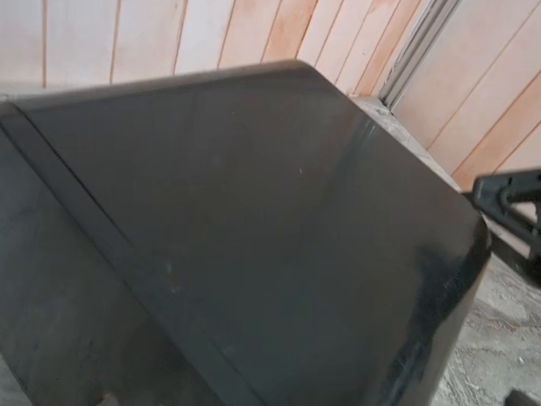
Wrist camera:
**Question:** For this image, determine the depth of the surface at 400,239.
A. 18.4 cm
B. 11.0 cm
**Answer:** A

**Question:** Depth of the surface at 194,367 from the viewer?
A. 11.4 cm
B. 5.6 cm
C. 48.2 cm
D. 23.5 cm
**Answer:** A

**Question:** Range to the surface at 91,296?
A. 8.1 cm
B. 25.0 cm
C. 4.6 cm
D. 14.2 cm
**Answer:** D

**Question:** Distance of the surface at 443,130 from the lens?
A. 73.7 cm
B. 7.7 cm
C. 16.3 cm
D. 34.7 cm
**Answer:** A

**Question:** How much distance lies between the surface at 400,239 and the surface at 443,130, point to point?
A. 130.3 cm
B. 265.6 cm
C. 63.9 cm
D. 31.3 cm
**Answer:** C

